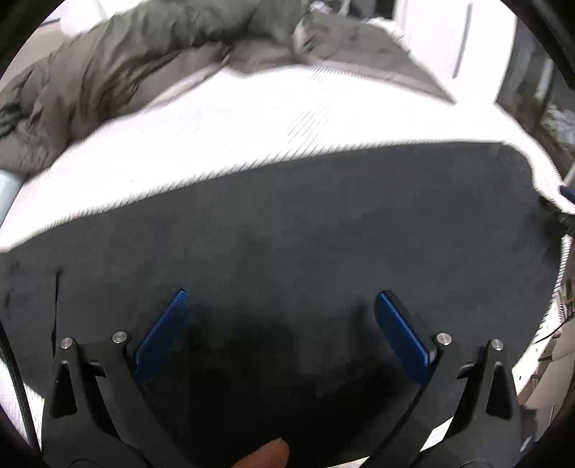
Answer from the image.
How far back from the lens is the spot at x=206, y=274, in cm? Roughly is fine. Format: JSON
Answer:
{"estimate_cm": 17}
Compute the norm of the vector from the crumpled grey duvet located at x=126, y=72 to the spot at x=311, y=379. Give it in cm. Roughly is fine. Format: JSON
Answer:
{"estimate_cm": 67}
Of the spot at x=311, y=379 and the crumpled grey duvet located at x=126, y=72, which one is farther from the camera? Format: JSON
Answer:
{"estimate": "crumpled grey duvet located at x=126, y=72"}
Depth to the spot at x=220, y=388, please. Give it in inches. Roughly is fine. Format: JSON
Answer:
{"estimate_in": 4}
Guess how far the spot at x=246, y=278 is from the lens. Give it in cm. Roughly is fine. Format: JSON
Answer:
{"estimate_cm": 16}
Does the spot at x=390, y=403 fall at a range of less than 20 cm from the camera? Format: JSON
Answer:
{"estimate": true}
